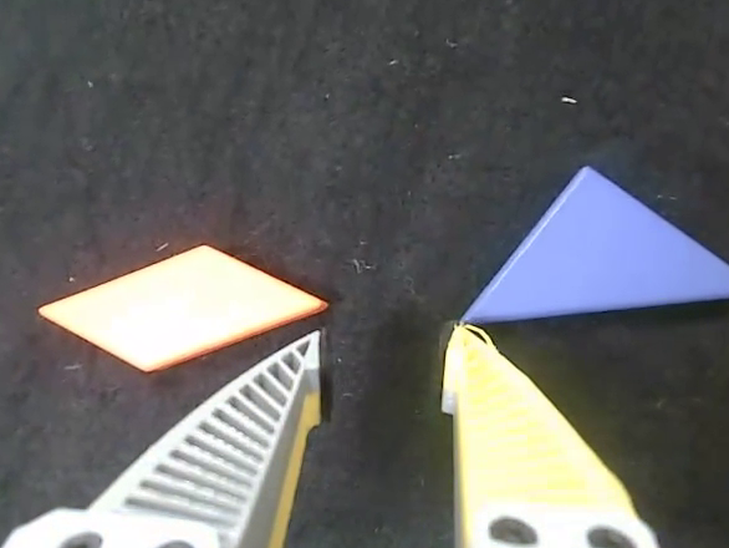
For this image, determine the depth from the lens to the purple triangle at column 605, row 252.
13.3 cm
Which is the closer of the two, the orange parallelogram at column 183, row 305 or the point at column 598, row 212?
the point at column 598, row 212
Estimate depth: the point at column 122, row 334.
15.7 cm
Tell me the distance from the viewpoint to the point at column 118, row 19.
17.0 cm
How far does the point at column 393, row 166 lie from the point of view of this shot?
15.2 cm
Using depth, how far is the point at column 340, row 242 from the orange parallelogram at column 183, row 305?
4.7 cm
